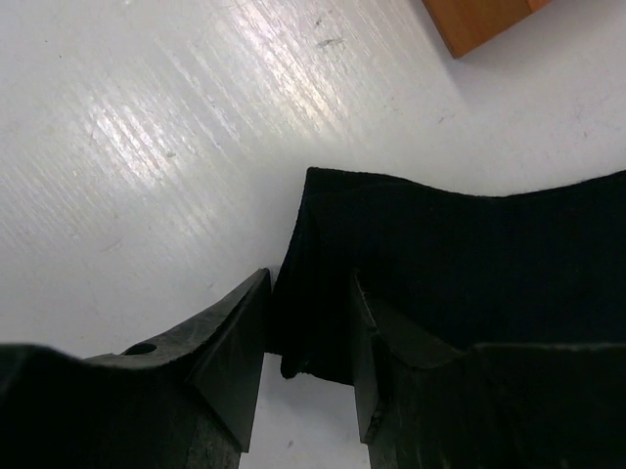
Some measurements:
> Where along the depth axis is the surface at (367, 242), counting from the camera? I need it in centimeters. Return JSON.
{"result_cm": 14.4}
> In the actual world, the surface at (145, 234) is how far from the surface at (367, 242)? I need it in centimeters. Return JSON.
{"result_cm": 8.3}
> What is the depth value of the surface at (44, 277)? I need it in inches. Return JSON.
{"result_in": 5.6}
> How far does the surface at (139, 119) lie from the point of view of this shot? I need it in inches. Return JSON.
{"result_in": 5.3}
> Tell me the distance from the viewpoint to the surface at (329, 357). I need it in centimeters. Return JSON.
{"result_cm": 15.2}
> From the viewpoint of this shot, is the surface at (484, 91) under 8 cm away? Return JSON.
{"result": false}
